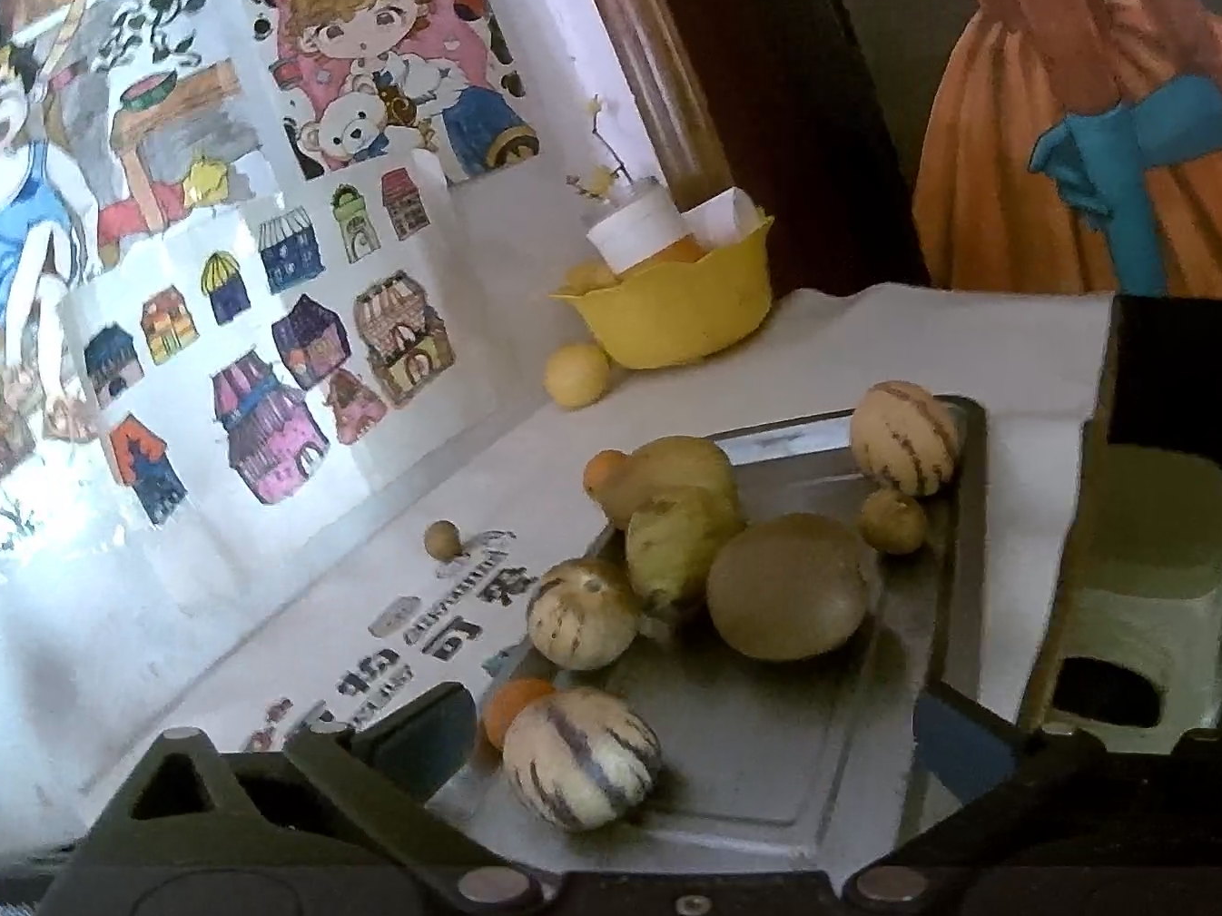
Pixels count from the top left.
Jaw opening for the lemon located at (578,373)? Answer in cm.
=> 6.3
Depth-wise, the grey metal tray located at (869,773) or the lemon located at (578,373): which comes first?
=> grey metal tray
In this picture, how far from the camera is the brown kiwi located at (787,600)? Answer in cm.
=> 23.7
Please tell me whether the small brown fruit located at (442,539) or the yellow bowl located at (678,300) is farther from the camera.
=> yellow bowl
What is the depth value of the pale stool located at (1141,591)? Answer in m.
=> 0.557
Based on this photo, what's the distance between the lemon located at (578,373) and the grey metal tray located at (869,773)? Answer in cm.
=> 47.3
